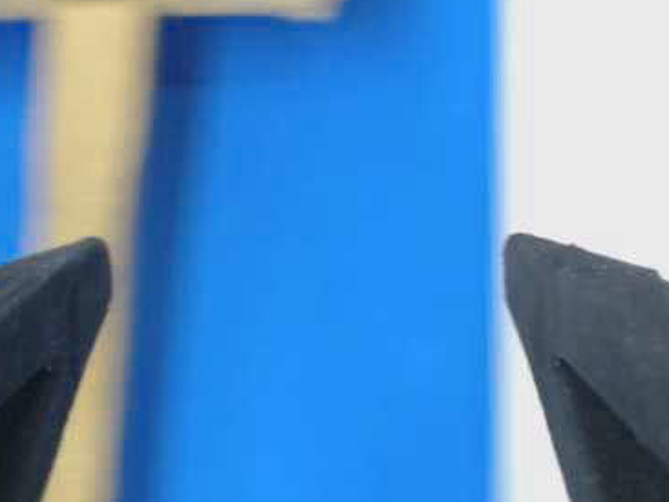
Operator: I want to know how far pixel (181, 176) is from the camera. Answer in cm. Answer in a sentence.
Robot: Pixel (181, 176) is at a depth of 29.5 centimetres.
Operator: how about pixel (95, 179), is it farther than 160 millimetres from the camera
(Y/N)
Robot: Y.
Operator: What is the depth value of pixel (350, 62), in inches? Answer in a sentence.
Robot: The range from the camera to pixel (350, 62) is 12.2 inches.
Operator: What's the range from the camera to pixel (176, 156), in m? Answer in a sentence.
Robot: The camera is separated from pixel (176, 156) by 0.297 metres.
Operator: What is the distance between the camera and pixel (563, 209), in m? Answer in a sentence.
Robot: Pixel (563, 209) lies at roughly 0.294 metres from the camera.
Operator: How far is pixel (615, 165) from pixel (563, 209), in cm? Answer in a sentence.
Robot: Pixel (615, 165) and pixel (563, 209) sit about 1.9 centimetres from each other.
